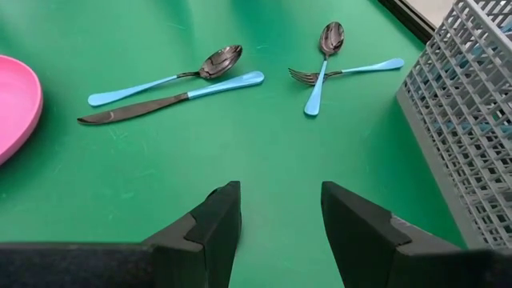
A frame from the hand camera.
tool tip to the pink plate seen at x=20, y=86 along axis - 219 millimetres.
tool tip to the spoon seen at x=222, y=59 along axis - 254 millimetres.
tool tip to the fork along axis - 256 millimetres.
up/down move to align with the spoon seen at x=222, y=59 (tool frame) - 41 millimetres up.
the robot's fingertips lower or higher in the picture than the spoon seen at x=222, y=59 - Lower.
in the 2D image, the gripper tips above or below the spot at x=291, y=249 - Above.
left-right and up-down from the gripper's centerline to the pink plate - 298 millimetres left and 12 millimetres up.
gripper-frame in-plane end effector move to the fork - 57 millimetres right and 17 millimetres up.
